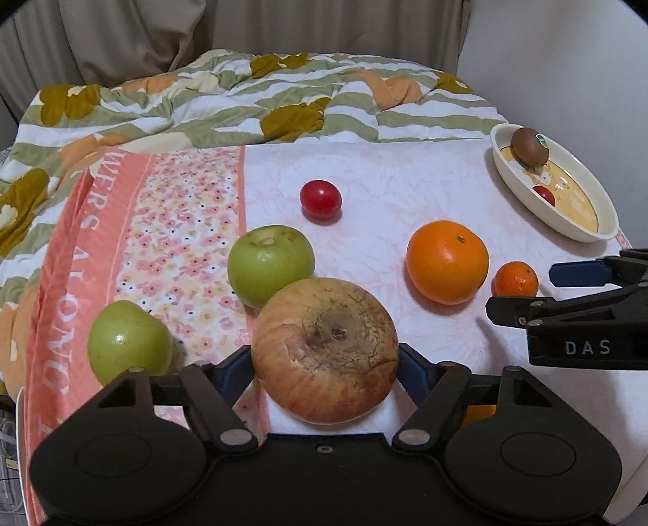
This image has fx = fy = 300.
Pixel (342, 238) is 0 mm above the work surface.
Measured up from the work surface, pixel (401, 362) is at 48 mm.
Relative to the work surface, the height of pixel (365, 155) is 0 mm.
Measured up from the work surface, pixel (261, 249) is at 45 mm.
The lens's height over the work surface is 175 mm.
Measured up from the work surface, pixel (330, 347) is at 60 mm.
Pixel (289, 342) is 62 mm above the work surface.
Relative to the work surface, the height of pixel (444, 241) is 42 mm.
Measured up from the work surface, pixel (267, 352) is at 57 mm.
